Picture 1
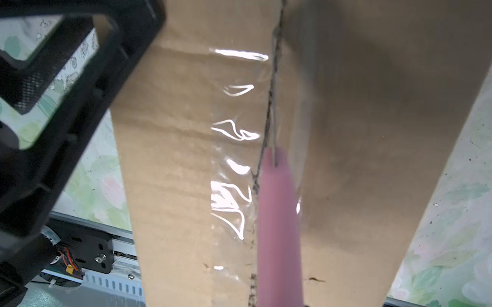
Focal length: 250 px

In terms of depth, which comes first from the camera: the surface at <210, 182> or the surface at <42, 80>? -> the surface at <210, 182>
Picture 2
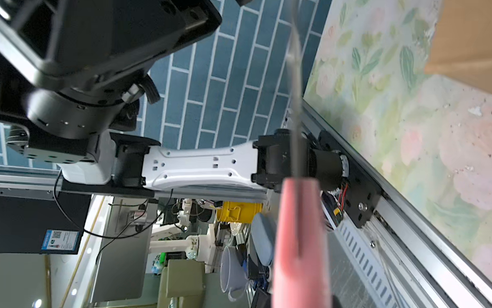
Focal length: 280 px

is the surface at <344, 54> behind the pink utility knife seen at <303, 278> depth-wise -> yep
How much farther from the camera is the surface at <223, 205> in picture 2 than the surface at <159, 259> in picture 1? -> 68.5 cm
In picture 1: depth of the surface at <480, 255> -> 26.4 cm
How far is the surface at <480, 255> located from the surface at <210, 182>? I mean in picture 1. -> 35.9 cm
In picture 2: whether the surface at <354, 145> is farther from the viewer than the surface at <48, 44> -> yep
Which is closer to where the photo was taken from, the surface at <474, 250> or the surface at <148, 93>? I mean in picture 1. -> the surface at <148, 93>
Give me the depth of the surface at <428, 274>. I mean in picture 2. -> 28.8 cm
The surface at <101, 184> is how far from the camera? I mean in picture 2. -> 44.4 cm
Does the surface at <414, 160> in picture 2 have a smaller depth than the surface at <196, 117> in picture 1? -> nope
